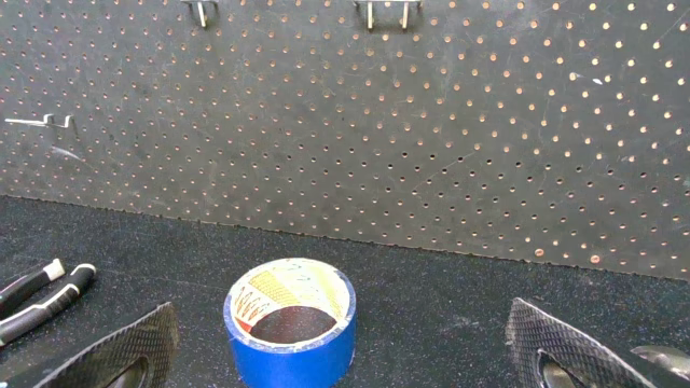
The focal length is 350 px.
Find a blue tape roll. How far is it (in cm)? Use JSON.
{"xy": [307, 364], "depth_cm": 22.4}
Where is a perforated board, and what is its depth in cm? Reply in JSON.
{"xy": [475, 134], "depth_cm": 31.7}
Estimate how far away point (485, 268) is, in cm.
35.2
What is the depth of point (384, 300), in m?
0.317
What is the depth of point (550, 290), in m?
0.326
